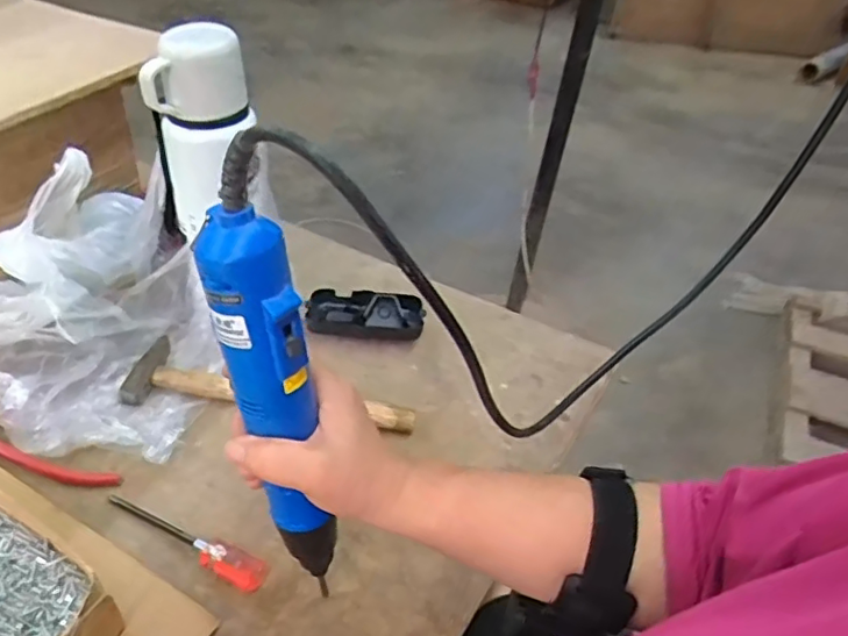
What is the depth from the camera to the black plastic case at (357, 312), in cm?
64.1
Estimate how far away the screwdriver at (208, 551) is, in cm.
47.6
